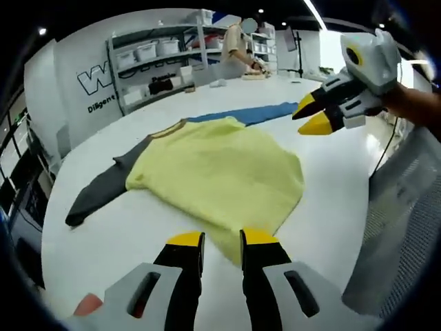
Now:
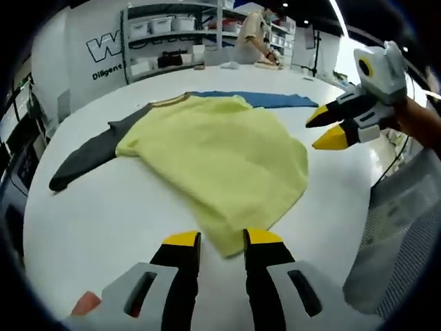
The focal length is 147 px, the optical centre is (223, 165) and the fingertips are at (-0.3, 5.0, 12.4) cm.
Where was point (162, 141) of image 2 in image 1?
[167, 171]
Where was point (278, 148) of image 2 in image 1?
[272, 163]
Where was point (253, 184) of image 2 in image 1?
[253, 199]
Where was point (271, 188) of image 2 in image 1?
[270, 199]
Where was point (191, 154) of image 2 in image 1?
[194, 180]
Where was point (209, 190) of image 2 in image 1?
[215, 211]
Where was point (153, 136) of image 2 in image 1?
[157, 167]
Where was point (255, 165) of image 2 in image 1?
[253, 181]
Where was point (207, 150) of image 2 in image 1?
[208, 174]
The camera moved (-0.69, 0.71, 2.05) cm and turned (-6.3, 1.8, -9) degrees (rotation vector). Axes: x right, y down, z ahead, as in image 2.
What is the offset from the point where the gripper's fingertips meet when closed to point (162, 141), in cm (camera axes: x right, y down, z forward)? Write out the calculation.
Same point in image 1: (167, 171)
Lens distortion: small
Corrected for the turn = (167, 171) rotated by (6.3, -1.8, 9) degrees = (162, 145)
Shift in y = 145 - 141 = 4 px, too small to triangulate
Estimated depth ~ 19.9 cm
Right of the camera ~ -8.8 cm
Down from the camera ~ -3.5 cm
Offset = (right, down, depth) - fingertips = (-8.8, -3.5, 19.9) - (-0.3, 5.0, 12.4) = (-8.5, -8.5, 7.5) cm
Between the fingers? no
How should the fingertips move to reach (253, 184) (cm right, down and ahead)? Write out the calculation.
Same point in image 1: (253, 199)
Lens distortion: too large to triangulate
Estimated depth ~ 15.8 cm
Right of the camera = (x - centre x) * depth / focal length = (253 - 223) * 15.8 / 147 = 3.2 cm
Down from the camera = (y - centre y) * depth / focal length = (184 - 165) * 15.8 / 147 = 2.0 cm
Offset = (right, down, depth) - fingertips = (3.2, 2.0, 15.8) - (-0.3, 5.0, 12.4) = (3.5, -3.0, 3.4) cm
Between the fingers? no
